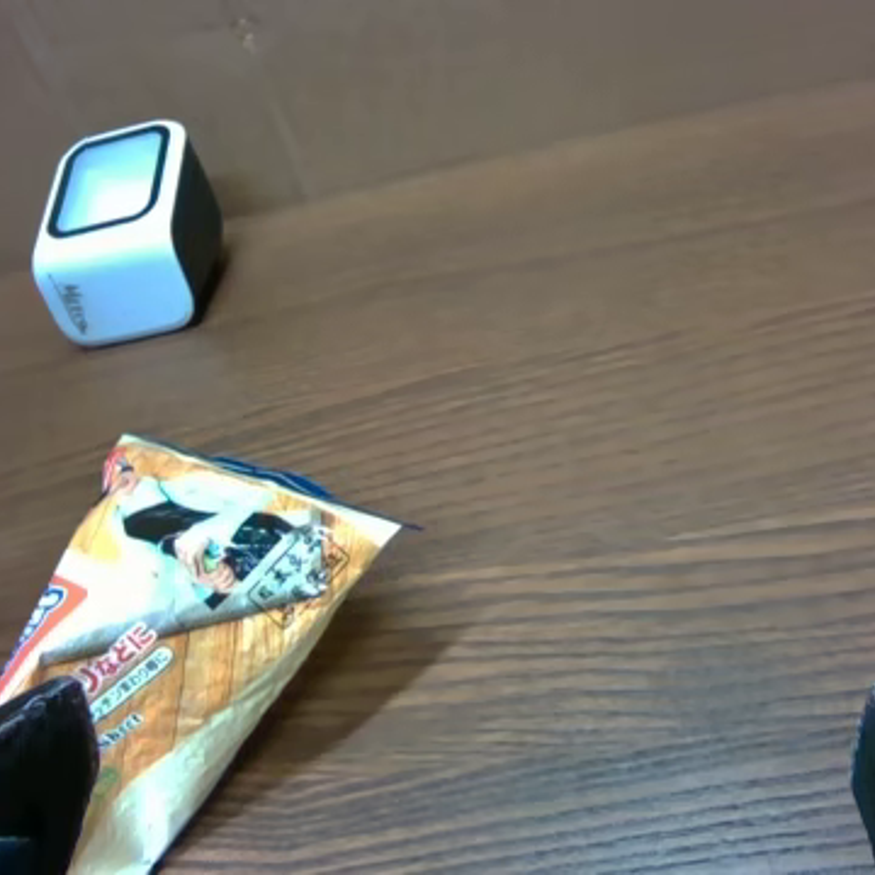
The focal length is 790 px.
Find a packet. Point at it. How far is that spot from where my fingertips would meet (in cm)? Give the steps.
Where the fingertips would meet: at (467, 724), depth ≈ 9.5 cm
Packet: at (215, 560), depth ≈ 21.7 cm
Forward = object depth - fingertip depth = 21.7 - 9.5 = 12.2 cm
Right of the fingertips ≈ -7.0 cm
Down from the fingertips ≈ 0.0 cm
Straight-line distance = √(forward² + right² + down²) = √(12.2² + (-7.0)² + 0.0²) = 14.1 cm
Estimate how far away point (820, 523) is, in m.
0.258
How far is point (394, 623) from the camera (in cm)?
26.9
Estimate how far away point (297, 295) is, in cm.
47.3
